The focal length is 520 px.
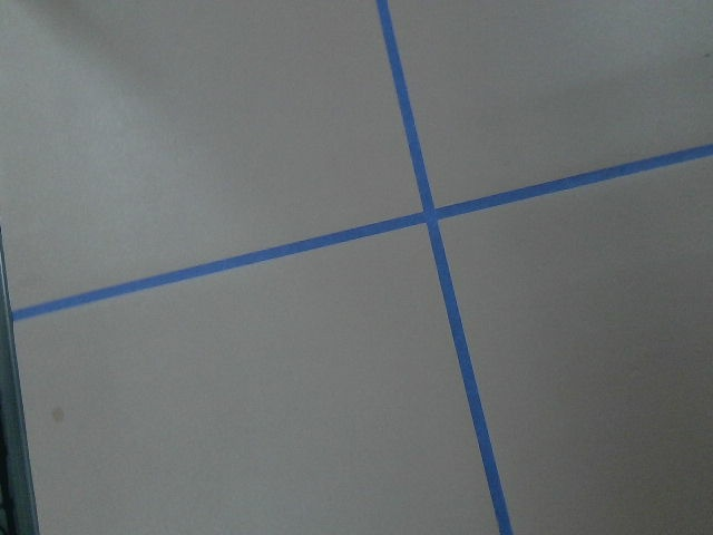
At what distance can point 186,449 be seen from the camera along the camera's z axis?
45.8cm

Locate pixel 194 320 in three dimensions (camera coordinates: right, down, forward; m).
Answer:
(-0.147, 0.045, 0.470)

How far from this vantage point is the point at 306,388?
452 millimetres

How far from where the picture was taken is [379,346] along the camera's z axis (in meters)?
0.448

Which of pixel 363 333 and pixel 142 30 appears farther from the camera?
pixel 142 30

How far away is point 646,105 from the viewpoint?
1.448 ft

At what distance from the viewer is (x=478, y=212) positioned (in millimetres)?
449

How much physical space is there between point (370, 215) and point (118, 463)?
0.316 metres

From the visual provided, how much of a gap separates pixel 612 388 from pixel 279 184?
13.12 inches

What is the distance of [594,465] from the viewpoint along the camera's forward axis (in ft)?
1.374

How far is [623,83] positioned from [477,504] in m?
0.378

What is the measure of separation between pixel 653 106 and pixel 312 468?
42.5 centimetres

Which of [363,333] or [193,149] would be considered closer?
[363,333]

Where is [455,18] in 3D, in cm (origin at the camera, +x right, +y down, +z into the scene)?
(8.9, -22.8, 46.8)

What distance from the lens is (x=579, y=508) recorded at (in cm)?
41.6

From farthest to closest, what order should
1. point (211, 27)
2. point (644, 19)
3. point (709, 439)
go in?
point (211, 27), point (644, 19), point (709, 439)

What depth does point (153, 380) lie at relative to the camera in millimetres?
468

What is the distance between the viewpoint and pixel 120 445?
46.6 centimetres

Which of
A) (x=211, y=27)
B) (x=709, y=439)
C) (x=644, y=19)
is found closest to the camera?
(x=709, y=439)

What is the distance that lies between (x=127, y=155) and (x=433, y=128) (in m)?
0.289

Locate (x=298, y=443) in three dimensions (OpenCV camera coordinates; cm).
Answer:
(-5.1, 14.9, 44.8)

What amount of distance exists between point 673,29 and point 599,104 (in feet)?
0.298
